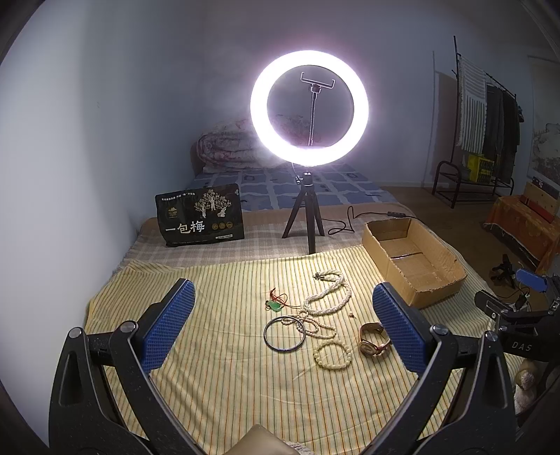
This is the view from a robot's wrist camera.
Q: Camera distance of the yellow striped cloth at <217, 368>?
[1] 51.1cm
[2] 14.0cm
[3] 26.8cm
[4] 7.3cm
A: 3
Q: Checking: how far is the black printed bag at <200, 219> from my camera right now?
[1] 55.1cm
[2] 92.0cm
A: 1
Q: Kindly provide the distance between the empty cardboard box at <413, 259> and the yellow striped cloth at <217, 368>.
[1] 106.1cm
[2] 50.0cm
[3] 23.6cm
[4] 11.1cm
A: 2
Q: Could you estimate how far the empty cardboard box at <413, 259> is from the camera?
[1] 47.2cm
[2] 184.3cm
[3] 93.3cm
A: 1
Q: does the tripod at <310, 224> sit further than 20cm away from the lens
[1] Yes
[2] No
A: 1
